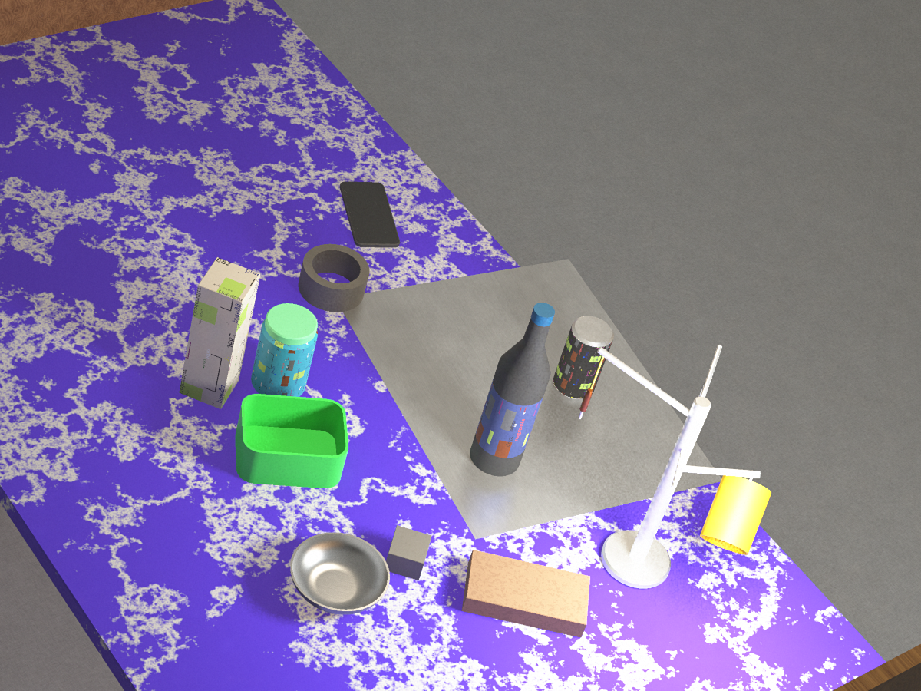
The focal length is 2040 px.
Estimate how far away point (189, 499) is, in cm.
282.4
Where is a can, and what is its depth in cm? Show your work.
Pixel: (582, 356)
Opposite edges: (568, 397), (597, 318)
Apparent span = sqrt((597 - 568)^2 + (397 - 318)^2) = 84 px
Physical span ≈ 13.3 cm
Distance = focal length * physical span / apparent span = 2040 * 13.3 / 84 = 323.0 cm
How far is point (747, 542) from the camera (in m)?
2.75
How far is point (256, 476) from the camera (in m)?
2.86
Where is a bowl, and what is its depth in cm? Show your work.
Pixel: (339, 573)
Opposite edges: (291, 573), (389, 573)
Apparent span = 389 - 291 = 98 px
Physical span ≈ 13.3 cm
Distance = focal length * physical span / apparent span = 2040 * 13.3 / 98 = 276.9 cm
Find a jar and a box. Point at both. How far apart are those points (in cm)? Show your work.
Jar: pixel (285, 351), depth ≈ 291.8 cm
Box: pixel (219, 332), depth ≈ 286.3 cm
Gap across the image ≈ 9.2 cm
Depth gap = 291.8 - 286.3 = 5.5 cm
Total distance = sqrt(gap across the image^2 + depth gap^2) = sqrt(9.2^2 + 5.5^2) = 10.7 cm
